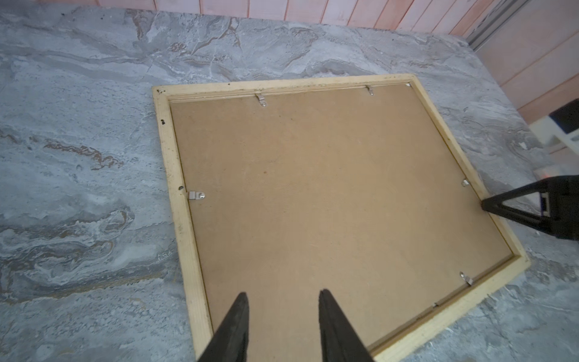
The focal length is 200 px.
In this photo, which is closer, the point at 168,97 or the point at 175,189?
the point at 175,189

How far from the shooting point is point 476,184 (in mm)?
329

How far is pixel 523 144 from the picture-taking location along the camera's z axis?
428 millimetres

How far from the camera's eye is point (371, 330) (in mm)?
211

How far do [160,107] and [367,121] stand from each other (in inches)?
11.36

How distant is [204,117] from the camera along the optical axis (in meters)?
0.25

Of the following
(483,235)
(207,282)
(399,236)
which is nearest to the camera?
(207,282)

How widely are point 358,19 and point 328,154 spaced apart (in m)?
0.33

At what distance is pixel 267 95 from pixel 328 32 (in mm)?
220

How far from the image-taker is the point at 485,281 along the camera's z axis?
0.26 metres

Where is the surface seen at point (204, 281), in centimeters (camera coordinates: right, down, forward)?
(-7.5, 8.3, 19.1)

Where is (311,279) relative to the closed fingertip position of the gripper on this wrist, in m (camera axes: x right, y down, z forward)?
(0.030, 0.040, 0.119)

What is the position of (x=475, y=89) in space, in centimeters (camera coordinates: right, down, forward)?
(43.6, -20.8, 46.1)

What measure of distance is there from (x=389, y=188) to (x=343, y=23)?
1.142 feet

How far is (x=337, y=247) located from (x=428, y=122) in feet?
0.94

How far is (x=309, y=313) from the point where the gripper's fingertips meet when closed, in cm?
13.0

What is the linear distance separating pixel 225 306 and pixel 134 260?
9.3 centimetres

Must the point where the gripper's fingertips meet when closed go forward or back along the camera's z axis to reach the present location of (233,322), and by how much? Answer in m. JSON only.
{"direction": "back", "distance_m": 0.020}

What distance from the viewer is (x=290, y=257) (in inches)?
8.53

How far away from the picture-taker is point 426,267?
25.3 cm

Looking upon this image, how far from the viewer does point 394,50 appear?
16.97 inches

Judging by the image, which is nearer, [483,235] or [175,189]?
[175,189]

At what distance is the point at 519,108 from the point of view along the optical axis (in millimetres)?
522

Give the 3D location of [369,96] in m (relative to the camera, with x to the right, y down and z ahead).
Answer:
(0.144, -0.142, 0.341)

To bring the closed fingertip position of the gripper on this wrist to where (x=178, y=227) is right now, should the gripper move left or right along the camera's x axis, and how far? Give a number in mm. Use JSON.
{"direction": "left", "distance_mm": 101}

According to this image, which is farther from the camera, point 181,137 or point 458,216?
point 458,216

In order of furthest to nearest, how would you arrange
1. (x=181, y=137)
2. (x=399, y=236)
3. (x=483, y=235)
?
(x=483, y=235)
(x=399, y=236)
(x=181, y=137)
